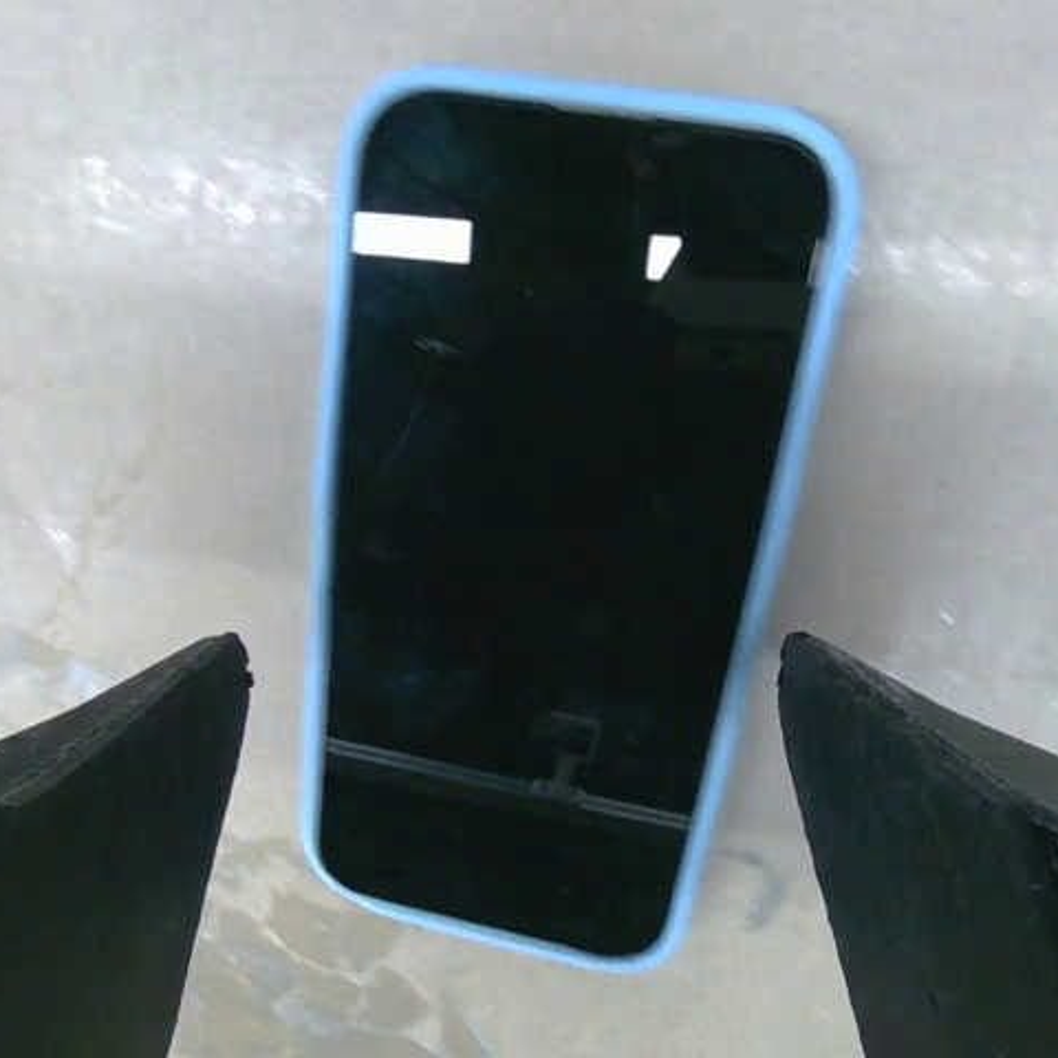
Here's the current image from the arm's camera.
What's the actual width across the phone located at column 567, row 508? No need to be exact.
8 cm
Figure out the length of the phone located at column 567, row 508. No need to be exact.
15 cm
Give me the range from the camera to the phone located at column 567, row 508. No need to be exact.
16 cm
